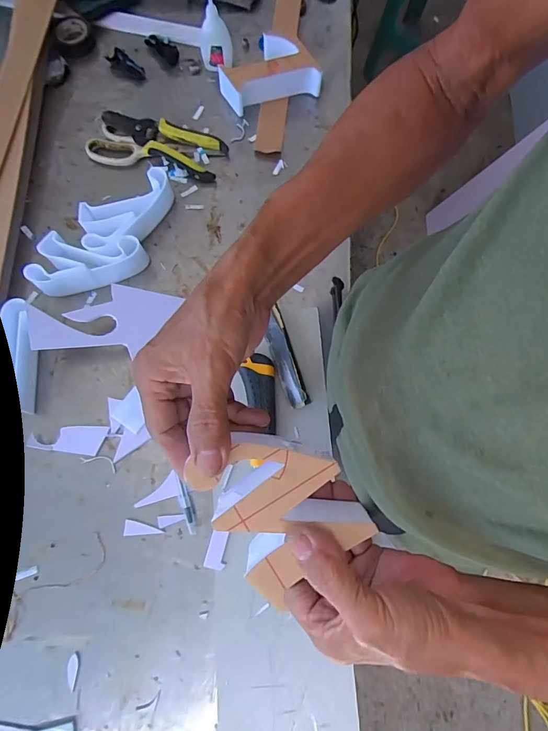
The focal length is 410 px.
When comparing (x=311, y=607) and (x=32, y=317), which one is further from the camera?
(x=32, y=317)

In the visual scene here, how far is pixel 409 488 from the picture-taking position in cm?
29.7

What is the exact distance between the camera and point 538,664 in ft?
0.744

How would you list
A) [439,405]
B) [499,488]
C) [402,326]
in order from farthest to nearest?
[402,326] > [439,405] > [499,488]

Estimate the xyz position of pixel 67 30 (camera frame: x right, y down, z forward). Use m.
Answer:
(-0.308, -0.501, 0.617)

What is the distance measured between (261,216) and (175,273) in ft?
0.949

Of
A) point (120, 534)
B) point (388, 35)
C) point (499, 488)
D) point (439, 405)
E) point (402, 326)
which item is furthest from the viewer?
point (388, 35)

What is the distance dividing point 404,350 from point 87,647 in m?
0.442

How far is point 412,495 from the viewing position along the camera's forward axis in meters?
0.297

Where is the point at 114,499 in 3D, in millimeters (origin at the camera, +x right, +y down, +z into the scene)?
(-179, 151, 464)

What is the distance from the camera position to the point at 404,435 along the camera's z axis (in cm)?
28.5

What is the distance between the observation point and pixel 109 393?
499 mm

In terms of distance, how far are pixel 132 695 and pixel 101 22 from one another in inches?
34.83

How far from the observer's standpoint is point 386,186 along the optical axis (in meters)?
0.310

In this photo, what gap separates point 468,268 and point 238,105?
18.33 inches

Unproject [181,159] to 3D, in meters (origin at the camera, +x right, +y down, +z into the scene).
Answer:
(-0.127, -0.283, 0.568)

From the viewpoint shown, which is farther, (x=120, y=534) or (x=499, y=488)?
(x=120, y=534)

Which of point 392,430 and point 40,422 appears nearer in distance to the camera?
point 392,430

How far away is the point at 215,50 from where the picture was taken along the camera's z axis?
0.588 metres

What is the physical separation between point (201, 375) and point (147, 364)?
0.044 m

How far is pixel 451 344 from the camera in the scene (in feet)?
0.855

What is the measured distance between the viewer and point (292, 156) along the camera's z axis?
0.583m

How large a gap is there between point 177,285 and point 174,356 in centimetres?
30.0
